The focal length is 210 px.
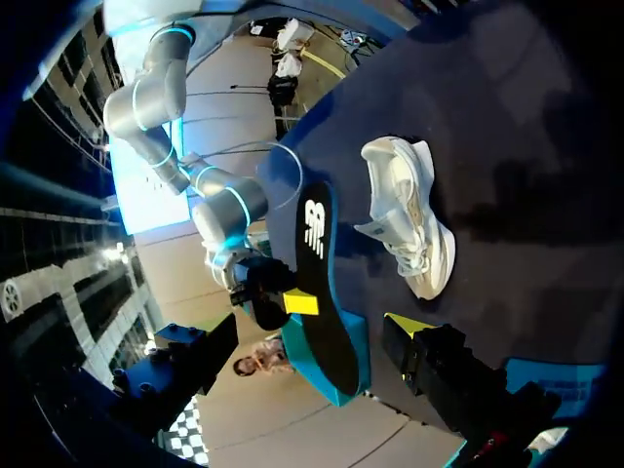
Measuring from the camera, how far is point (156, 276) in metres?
1.820

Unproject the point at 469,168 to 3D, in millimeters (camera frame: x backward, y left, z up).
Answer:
(-240, -252, 112)

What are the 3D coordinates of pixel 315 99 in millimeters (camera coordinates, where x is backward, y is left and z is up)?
(-1659, -49, 1337)

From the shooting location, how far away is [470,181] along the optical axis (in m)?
0.245

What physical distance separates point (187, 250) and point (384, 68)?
90.71 inches

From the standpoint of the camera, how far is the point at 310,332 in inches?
9.19

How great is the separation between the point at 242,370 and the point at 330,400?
1.474 metres

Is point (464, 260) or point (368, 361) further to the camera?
point (368, 361)

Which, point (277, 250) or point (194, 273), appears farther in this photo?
point (194, 273)

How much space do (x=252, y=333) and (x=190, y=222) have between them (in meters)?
1.695

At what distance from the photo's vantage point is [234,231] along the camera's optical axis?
406 mm

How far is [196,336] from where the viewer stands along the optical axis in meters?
0.069

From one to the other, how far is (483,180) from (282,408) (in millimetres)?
2466

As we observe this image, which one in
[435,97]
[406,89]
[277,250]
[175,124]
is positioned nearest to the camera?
[435,97]

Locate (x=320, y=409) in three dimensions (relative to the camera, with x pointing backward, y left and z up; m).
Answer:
(-1.599, -0.103, -1.763)

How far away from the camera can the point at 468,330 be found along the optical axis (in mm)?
277

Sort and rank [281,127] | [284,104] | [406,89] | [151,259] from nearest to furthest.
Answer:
[406,89], [151,259], [284,104], [281,127]

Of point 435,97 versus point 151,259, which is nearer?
point 435,97

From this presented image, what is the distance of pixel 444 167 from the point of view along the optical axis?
28.0 centimetres

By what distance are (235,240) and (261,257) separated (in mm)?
113

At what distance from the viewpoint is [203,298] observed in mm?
2182

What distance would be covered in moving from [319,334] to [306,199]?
0.500ft

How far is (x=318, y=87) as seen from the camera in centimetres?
156.9
